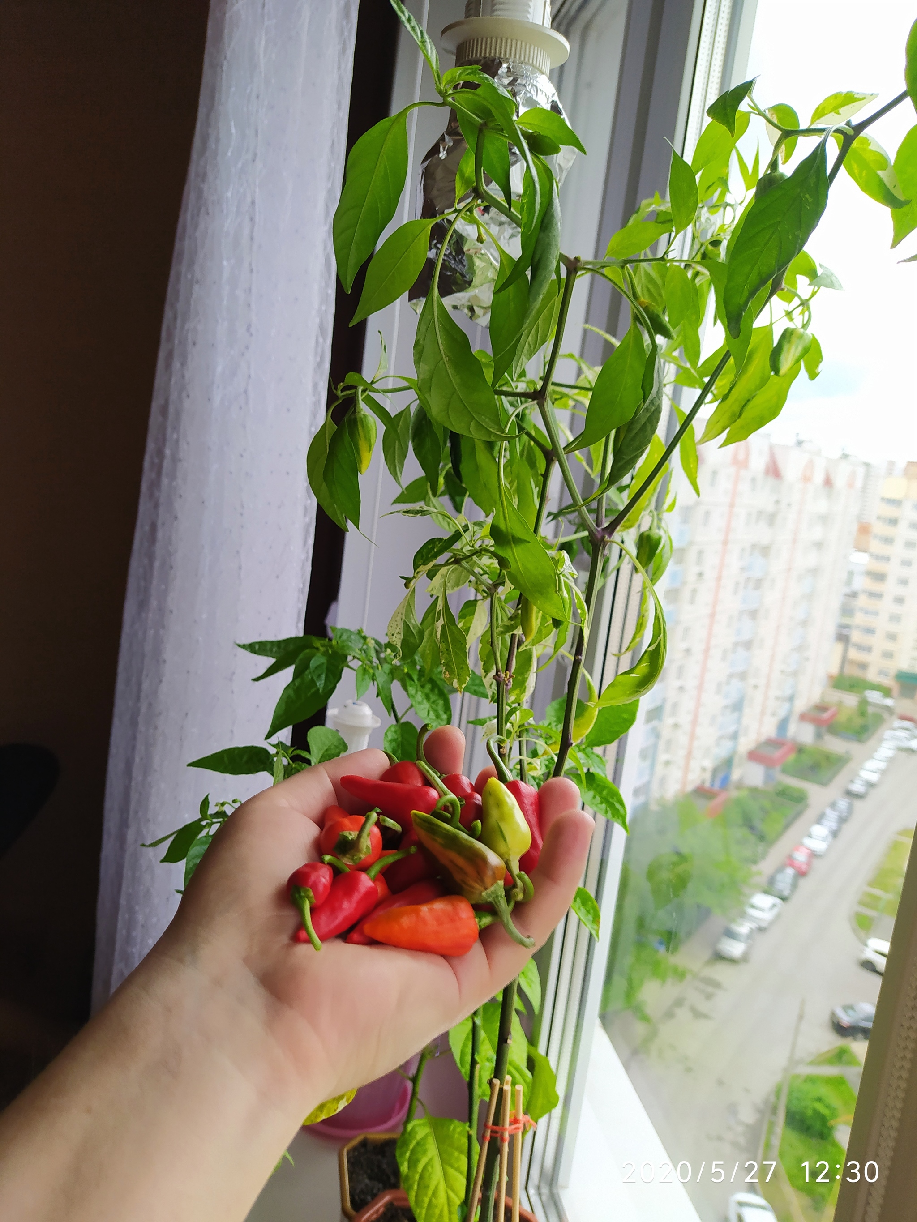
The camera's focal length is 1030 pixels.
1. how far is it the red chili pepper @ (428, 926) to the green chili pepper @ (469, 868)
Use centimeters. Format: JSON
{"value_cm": 2.2}
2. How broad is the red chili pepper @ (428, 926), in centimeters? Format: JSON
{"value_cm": 1.6}
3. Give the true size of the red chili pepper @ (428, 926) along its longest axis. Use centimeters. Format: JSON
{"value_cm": 3.5}
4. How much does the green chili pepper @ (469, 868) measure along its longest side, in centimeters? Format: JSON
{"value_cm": 5.7}
